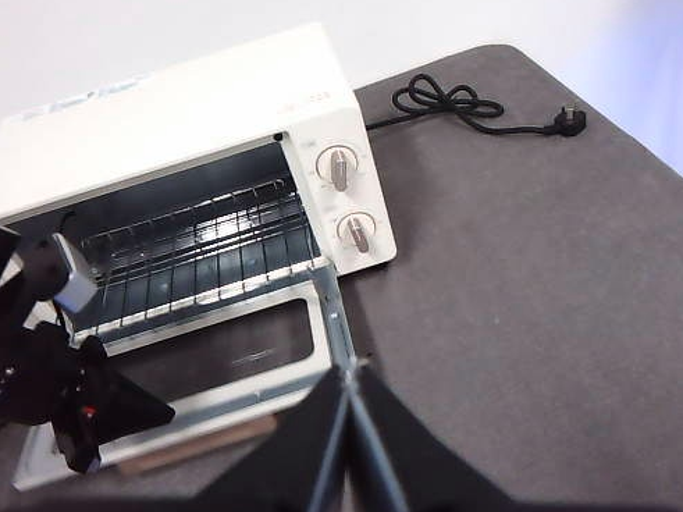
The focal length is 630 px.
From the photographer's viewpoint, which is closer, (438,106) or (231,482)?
(231,482)

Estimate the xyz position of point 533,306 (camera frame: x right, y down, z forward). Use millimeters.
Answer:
(180, 48, 585)

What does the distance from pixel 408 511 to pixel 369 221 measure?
532 millimetres

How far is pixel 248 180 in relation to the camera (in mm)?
753

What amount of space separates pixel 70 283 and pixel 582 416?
0.391 meters

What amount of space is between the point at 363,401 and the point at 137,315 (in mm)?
551

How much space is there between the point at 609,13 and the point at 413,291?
715mm

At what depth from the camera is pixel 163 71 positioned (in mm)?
674

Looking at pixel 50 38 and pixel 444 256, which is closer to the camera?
pixel 444 256

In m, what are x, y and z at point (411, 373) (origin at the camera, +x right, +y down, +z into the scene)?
(0.062, 0.105, 0.559)

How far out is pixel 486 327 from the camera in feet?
1.901

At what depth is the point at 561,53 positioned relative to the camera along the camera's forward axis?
1074mm

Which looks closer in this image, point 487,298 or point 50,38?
point 487,298

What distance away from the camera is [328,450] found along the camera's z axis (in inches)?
3.67

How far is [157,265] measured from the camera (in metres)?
0.708

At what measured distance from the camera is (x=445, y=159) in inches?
31.55

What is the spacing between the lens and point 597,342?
0.537m
